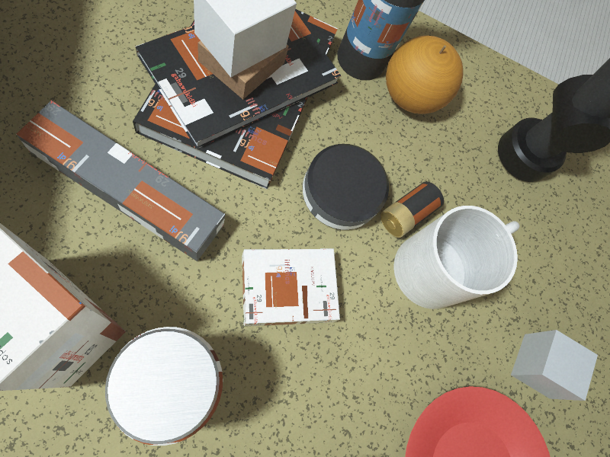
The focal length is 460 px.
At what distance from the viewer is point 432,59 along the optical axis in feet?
1.573

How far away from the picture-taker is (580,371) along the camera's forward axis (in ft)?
1.434

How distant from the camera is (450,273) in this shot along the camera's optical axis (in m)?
0.488

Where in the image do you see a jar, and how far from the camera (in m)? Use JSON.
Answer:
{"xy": [164, 386], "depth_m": 0.296}

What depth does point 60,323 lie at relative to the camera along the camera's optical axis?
0.851 feet

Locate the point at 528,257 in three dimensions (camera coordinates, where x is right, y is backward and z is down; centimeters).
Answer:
(25.0, -51.9, 3.2)

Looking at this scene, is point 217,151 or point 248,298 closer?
point 248,298

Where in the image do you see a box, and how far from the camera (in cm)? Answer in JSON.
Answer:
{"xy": [243, 30], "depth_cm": 38.2}

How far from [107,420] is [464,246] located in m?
0.371

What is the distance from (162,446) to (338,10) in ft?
1.687

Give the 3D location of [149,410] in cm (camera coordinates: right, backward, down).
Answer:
(-9.7, -29.0, 11.4)

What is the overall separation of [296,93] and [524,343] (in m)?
0.350

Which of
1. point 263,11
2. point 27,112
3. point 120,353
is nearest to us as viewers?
point 120,353

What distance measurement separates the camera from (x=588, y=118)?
17.39 inches

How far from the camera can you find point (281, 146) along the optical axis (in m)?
0.471

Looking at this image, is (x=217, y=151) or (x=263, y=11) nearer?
(x=263, y=11)

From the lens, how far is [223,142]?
459mm

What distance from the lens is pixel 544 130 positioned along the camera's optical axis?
495mm

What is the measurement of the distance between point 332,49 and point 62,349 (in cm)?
43.0
